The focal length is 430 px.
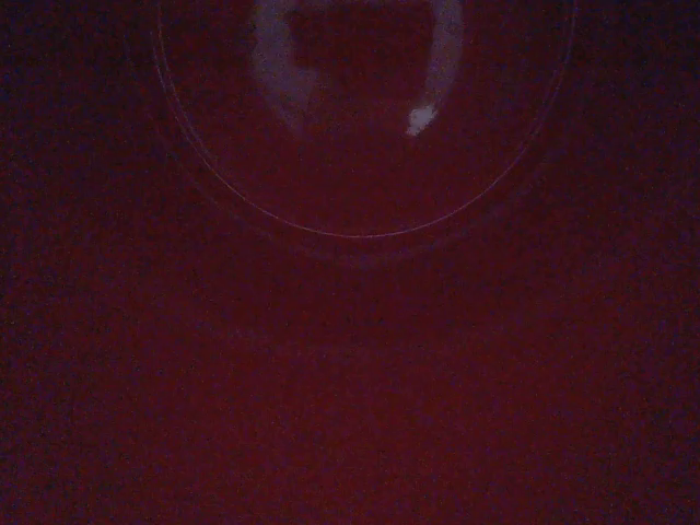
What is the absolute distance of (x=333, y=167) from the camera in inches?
3.76

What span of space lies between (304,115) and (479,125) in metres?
0.037

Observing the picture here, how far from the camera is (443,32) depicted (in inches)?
3.42

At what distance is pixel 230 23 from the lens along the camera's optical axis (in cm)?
8.4

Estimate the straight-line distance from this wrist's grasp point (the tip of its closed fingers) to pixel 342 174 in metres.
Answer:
0.049

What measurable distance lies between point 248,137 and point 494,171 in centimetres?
5.2

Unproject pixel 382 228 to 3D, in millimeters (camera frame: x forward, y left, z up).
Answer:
(96, -7, 8)

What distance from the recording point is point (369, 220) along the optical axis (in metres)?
0.097

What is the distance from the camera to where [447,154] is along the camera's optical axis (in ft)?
0.301

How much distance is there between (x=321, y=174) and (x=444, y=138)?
0.091 ft

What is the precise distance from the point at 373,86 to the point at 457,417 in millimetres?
69

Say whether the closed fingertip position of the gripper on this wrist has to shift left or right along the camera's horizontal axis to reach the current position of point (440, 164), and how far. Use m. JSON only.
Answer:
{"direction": "right", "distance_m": 0.018}

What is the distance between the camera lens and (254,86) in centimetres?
8.8

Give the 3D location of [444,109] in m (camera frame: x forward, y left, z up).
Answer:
(0.090, -0.020, 0.032)

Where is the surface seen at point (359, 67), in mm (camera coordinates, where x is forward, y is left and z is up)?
(89, -2, 40)

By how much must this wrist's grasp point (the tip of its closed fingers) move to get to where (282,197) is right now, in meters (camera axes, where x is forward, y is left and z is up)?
(0.001, 0.016, 0.044)

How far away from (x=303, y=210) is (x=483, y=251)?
0.043 metres

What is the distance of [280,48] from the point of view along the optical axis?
87 millimetres

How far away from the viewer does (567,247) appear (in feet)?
0.198

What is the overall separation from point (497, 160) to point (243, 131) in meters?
0.053

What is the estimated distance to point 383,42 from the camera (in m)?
0.088
